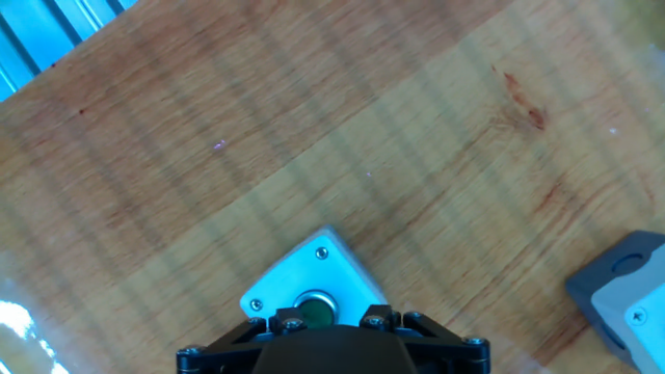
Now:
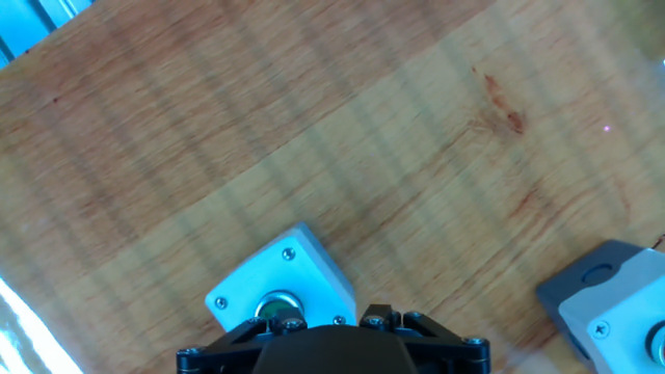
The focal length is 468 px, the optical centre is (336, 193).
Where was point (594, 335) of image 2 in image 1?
[632, 322]
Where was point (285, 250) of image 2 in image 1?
[318, 250]
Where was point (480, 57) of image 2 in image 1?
[499, 56]
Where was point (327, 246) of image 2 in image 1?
[354, 248]
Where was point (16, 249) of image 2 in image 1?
[43, 262]
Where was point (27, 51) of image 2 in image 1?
[53, 64]
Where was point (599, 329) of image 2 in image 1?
[636, 316]
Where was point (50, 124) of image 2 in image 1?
[76, 135]
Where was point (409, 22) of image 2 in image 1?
[428, 24]
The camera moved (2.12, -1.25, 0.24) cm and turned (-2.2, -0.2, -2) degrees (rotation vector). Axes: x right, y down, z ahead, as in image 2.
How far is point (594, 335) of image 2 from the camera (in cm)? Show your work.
Match in image 1: (632, 322)
Lens distortion: small
Without the rotation = (632, 322) rotated by (2.2, 0.2, 2) degrees = (627, 313)
Shift in x = 627 - 594 = 33 px
Pixels from centre = 627 - 336 = 291 px
Depth = (focal length × move right - pixels from centre × move ahead) / shift = (468 × 2.12 - 291 × 0.24) / 33 = (992.16 - 69.84) / 33 = 922.32 / 33 = 27.9 cm
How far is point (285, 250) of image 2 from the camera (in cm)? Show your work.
Match in image 1: (318, 250)
Lens distortion: small
Without the rotation = (318, 250) rotated by (2.2, 0.2, 2) degrees = (318, 231)
Shift in x = 318 - 285 = 33 px
Pixels from centre = 318 - 336 = -18 px
Depth = (focal length × move right - pixels from centre × move ahead) / shift = (468 × 2.12 - (-18) × 0.24) / 33 = (992.16 - (-4.32)) / 33 = 996.48 / 33 = 30.2 cm
